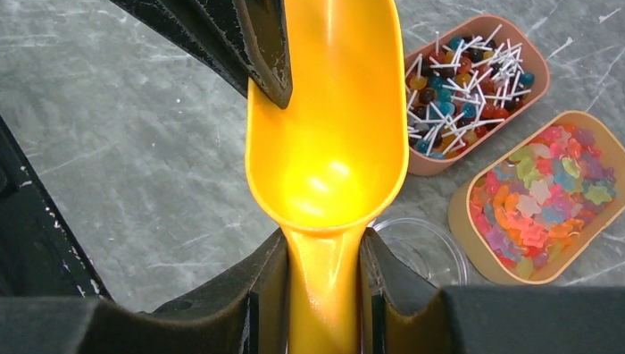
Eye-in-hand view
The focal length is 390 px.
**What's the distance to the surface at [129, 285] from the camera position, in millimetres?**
288 millimetres.

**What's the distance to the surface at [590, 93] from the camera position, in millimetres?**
420 millimetres.

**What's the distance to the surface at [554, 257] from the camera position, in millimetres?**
315 millimetres.

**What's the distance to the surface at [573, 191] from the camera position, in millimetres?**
338 millimetres.

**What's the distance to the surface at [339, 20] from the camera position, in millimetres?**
162 millimetres.

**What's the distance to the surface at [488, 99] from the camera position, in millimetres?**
369 millimetres.

